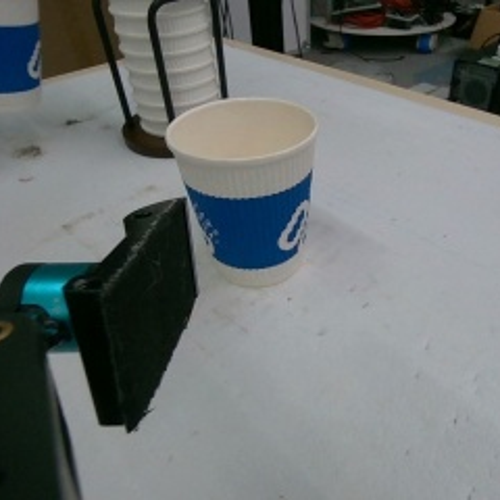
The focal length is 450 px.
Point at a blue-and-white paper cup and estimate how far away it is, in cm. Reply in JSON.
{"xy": [240, 140], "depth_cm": 27.1}
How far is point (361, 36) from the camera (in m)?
3.183
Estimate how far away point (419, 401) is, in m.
0.212
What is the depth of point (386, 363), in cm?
22.9
